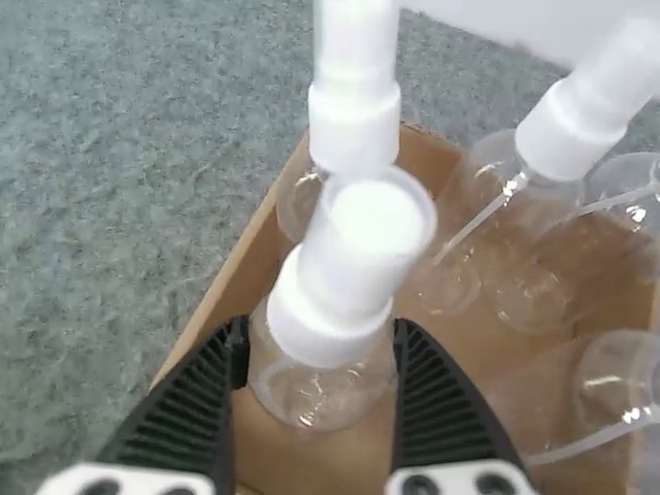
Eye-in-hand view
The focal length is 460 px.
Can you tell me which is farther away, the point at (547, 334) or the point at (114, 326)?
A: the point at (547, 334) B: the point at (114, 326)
A
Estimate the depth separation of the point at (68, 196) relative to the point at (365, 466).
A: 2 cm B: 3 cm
B
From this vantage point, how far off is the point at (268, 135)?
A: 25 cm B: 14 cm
A
